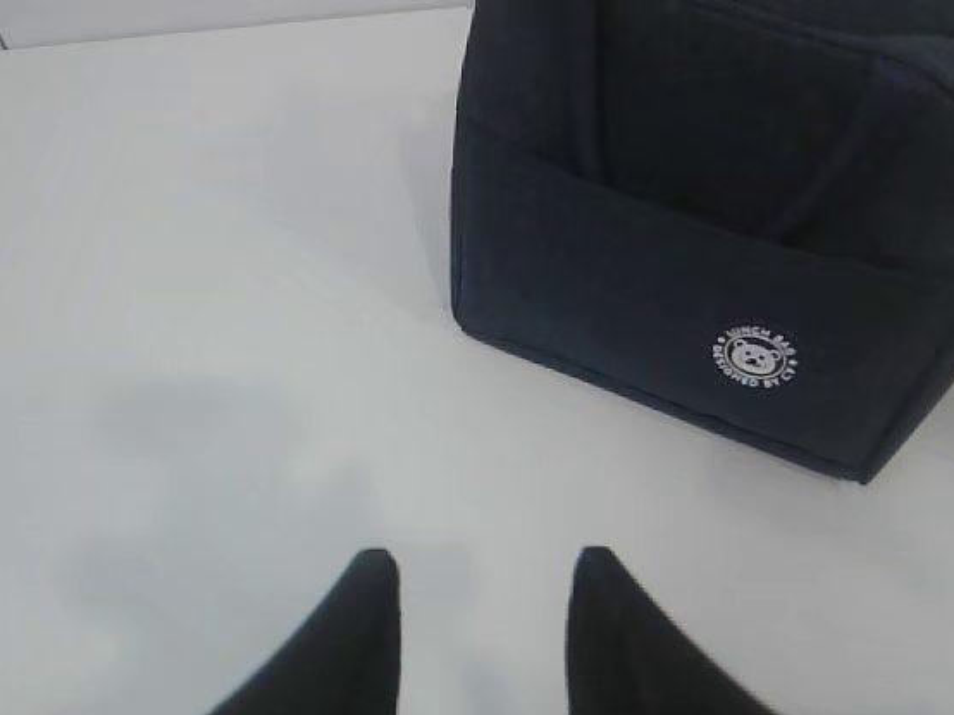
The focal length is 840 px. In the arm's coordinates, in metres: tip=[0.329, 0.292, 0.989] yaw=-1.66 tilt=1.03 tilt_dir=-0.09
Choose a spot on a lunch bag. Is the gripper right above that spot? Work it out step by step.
Lunch bag: at (743, 224)
Spot straight below the gripper: below the picture
Gap right in the picture ≈ 0.093 m
Gap up in the picture ≈ 0.178 m
Picture right, in the arm's axes = (cos(yaw), sin(yaw)) = (cos(-1.66), sin(-1.66)) = (-0.089, -0.996)
Picture up, in the arm's axes = (-sin(yaw), cos(yaw)) = (0.996, -0.089)
Move = gap right × picture right + gap up × picture up = 0.093 × (-0.089, -0.996) + 0.178 × (0.996, -0.089) = (0.169, -0.108) m
New position = tip + move = (0.329, 0.292) + (0.169, -0.108) = (0.498, 0.184) m
Length of the move = √(0.169² + (-0.108)²) = 0.201 m
Lined up (within 0.02 m)? 0.201 ≥ 0.02, so no
